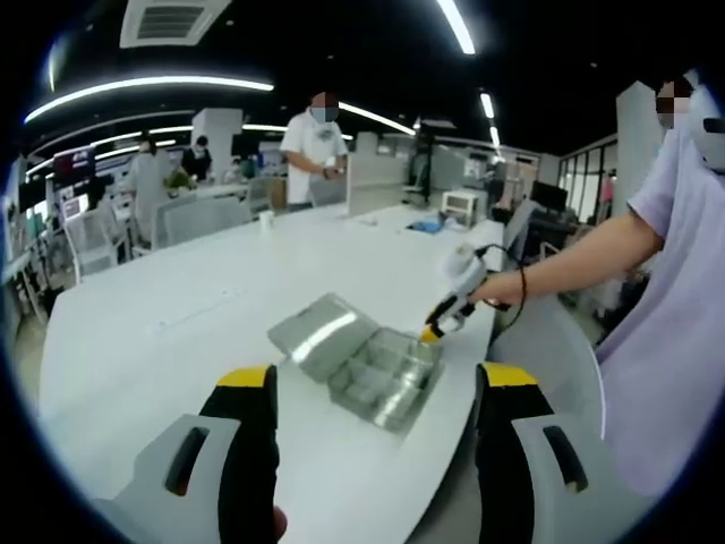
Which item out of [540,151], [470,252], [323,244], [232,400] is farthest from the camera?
[540,151]

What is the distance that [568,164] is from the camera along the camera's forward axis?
412.5 centimetres

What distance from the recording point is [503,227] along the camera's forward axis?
1563mm

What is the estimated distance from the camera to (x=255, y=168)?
11.579 feet

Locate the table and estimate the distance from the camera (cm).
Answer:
[171, 329], 37.6 cm

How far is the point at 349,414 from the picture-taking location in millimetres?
291

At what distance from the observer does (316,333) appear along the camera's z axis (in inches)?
14.75

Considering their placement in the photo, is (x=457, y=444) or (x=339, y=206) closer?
(x=457, y=444)

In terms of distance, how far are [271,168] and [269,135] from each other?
1.25 m

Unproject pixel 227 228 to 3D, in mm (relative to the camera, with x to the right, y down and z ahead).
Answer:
(-754, -187, 1080)

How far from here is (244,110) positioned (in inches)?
175.58

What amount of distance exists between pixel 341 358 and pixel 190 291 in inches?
19.15

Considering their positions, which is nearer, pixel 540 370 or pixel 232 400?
pixel 232 400

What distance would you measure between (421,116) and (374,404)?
19.195 ft

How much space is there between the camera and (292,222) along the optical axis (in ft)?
3.98

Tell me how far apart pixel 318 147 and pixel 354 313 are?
1.53 meters

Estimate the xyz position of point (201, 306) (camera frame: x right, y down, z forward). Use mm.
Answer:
(-417, 102, 472)

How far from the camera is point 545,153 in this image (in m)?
4.41
